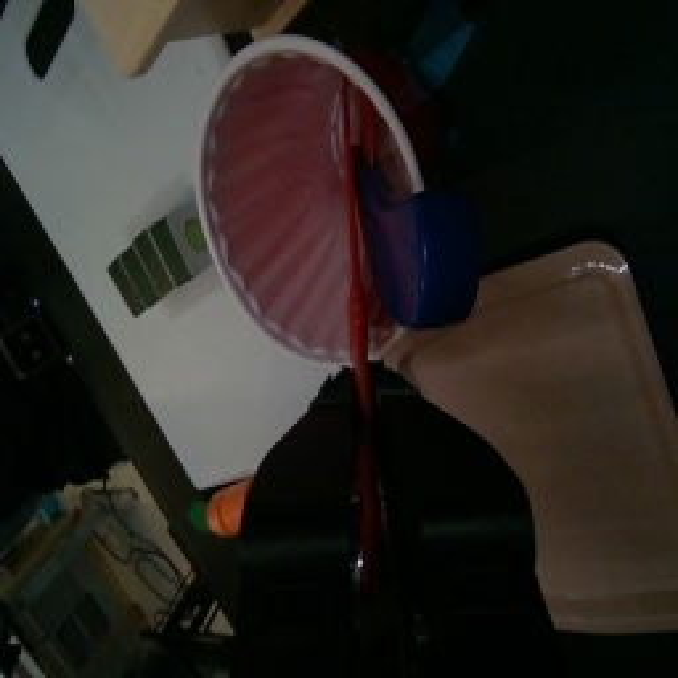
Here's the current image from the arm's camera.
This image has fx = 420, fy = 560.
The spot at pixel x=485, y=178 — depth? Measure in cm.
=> 23.2
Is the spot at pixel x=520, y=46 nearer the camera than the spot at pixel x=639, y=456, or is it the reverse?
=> spot at pixel x=520, y=46
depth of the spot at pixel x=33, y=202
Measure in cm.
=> 41.4
